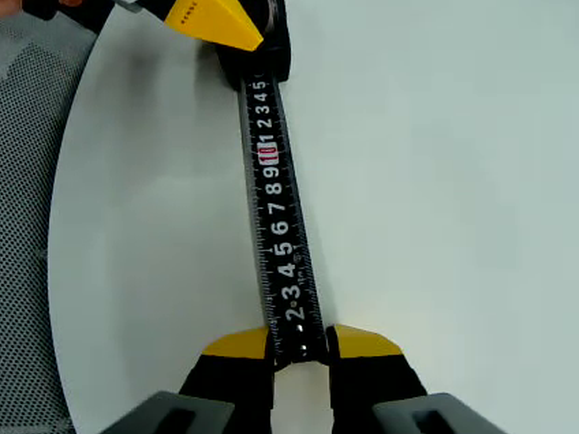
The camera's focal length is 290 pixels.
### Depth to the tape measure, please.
4.6 in

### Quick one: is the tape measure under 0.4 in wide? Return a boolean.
false

